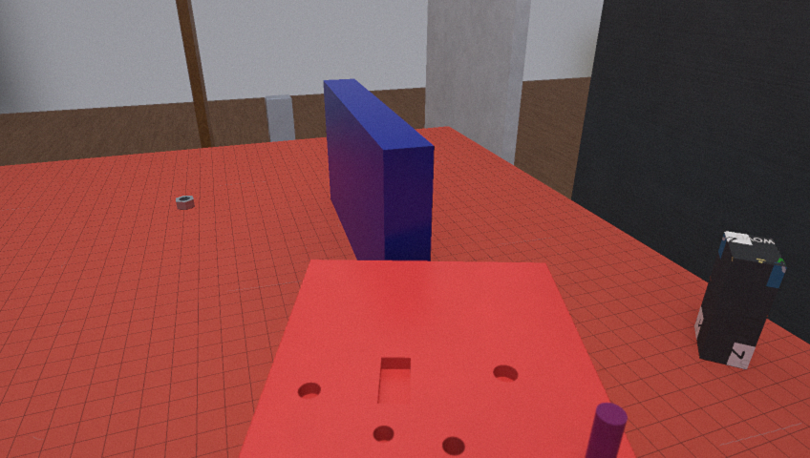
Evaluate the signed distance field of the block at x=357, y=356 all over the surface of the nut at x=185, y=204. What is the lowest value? about 20.1 centimetres
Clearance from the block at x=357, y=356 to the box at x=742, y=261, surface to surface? about 7.6 centimetres
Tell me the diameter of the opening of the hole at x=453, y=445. about 0.6 centimetres
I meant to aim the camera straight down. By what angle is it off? about 64 deg
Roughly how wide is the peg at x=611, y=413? about 0.7 centimetres
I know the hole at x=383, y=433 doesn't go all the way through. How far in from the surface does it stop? about 0.6 centimetres
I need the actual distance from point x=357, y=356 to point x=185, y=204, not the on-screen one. about 27.5 centimetres
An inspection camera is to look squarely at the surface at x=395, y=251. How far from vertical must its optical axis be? about 90 deg
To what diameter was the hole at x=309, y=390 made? about 0.7 centimetres
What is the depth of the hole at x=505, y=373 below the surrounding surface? about 0.5 centimetres
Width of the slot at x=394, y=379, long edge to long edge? about 1.0 centimetres
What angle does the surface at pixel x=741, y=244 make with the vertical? about 90 deg
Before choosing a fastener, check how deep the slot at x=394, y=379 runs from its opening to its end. about 0.5 centimetres
